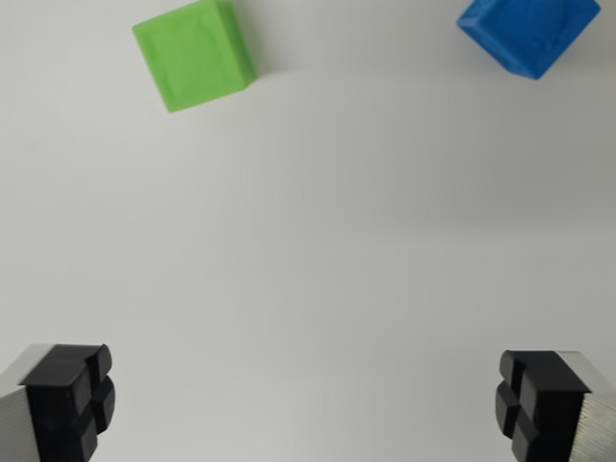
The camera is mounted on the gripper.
[request] Which object lies further away from the lens, the blue cube at (527,34) or pixel (503,326)?
[reply] Pixel (503,326)
[request] Where along the depth axis is the plain white tabletop at (308,241), counting from the camera? [mm]
[reply] 401 mm
[request] Looking at this photo, what's the depth of the green cube at (194,54)? [mm]
[reply] 297 mm
[request] What is the depth value of pixel (247,322)? [mm]
[reply] 432 mm
[request] Tell me how far into the scene pixel (378,33) sits, measured from the camera. [mm]
[reply] 341 mm
[request] distance from pixel (57,240) to the plain white tabletop at (308,241)? [mm]
[reply] 207 mm
[request] the camera and pixel (41,255) more than 600 mm apart?
[reply] No
